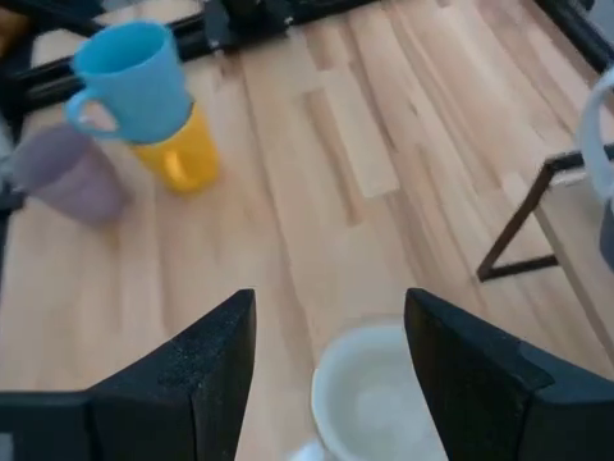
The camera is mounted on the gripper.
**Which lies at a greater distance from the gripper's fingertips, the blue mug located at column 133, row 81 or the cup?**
the cup

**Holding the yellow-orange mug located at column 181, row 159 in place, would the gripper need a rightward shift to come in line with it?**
no

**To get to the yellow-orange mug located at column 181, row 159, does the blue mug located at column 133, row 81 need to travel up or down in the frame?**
down

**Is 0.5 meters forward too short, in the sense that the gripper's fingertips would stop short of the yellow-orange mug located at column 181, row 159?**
no

